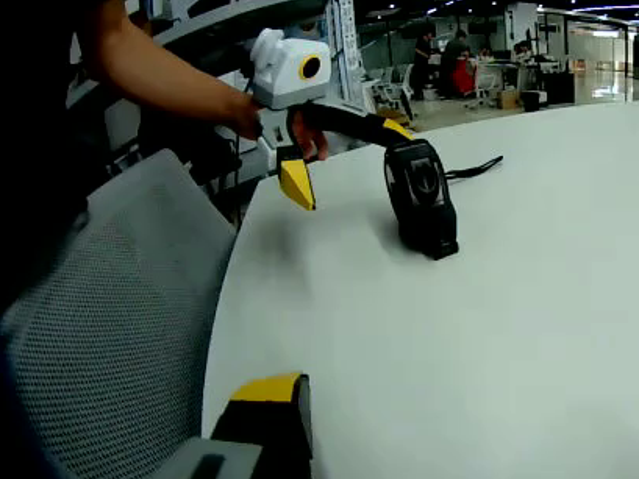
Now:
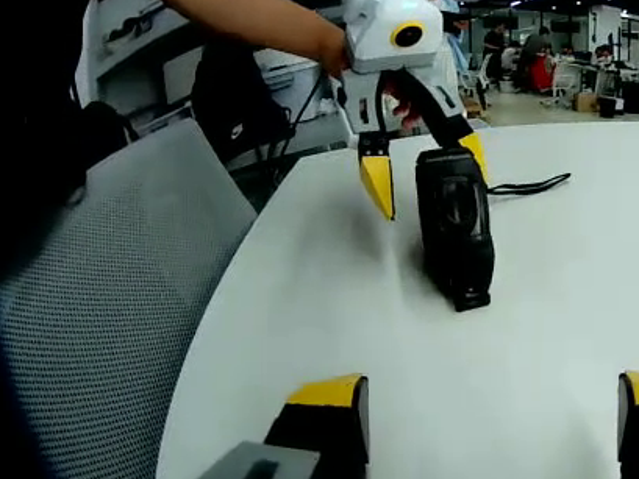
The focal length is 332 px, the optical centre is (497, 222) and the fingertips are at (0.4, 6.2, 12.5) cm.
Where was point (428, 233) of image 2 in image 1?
[399, 208]
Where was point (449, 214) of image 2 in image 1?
[419, 185]
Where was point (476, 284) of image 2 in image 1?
[446, 236]
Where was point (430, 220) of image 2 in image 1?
[400, 197]
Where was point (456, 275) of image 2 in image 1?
[428, 235]
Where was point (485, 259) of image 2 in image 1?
[449, 219]
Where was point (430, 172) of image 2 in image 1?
[400, 158]
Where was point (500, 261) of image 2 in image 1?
[460, 223]
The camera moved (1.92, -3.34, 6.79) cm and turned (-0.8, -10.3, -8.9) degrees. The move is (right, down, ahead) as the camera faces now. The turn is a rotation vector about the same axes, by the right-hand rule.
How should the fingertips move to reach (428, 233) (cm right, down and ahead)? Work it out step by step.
Match in image 1: (399, 208)
Lens distortion: small
Without the rotation = (399, 208) rotated by (0.8, 10.3, 8.9) degrees = (465, 194)
Parallax in y = 194 − 233 = -39 px
Pixels from centre = 194 − 222 = -28 px
Depth = (focal length × move down − pixels from centre × move ahead) / parallax = (332 × (-3.34) − (-28) × 6.79) / (-39) = (-1108.88 − (-190.12)) / (-39) = -918.76 / (-39) = 23.6 cm
Right of the camera = (x − centre x) × depth / focal length = (428 − 497) × 23.6 / 332 = -4.9 cm
Down from the camera = (y − centre y) × depth / focal length = (233 − 222) × 23.6 / 332 = 0.8 cm
From the fingertips = (right, down, depth) − fingertips = (-4.9, 0.8, 23.6) − (0.4, 6.2, 12.5) = (-5.3, -5.4, 11.1) cm
Between the fingers? no
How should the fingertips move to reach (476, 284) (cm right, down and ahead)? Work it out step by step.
Match in image 1: (446, 236)
Lens distortion: small
Without the rotation = (446, 236) rotated by (0.8, 10.3, 8.9) degrees = (505, 228)
Parallax in y = 228 − 284 = -56 px
Pixels from centre = 228 − 222 = 6 px
Depth = (focal length × move down − pixels from centre × move ahead) / parallax = (332 × (-3.34) − 6 × 6.79) / (-56) = (-1108.88 − 40.74) / (-56) = -1149.62 / (-56) = 20.5 cm
Right of the camera = (x − centre x) × depth / focal length = (476 − 497) × 20.5 / 332 = -1.3 cm
Down from the camera = (y − centre y) × depth / focal length = (284 − 222) × 20.5 / 332 = 3.8 cm
From the fingertips = (right, down, depth) − fingertips = (-1.3, 3.8, 20.5) − (0.4, 6.2, 12.5) = (-1.7, -2.4, 8.0) cm
Between the fingers? no
